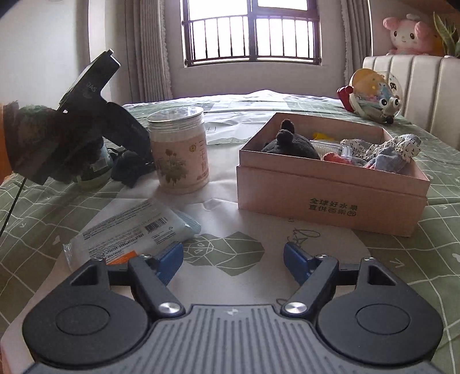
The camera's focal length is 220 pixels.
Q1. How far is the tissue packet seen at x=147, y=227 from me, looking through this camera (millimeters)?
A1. Around 189 mm.

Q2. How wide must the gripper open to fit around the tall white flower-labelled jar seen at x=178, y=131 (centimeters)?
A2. Around 6.8 cm.

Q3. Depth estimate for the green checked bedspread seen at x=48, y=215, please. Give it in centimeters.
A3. Around 23.3 cm.

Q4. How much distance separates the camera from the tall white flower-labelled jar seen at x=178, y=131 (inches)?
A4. Around 9.2 in.

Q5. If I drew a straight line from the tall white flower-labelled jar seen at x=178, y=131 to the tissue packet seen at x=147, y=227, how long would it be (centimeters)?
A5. Around 11.4 cm.

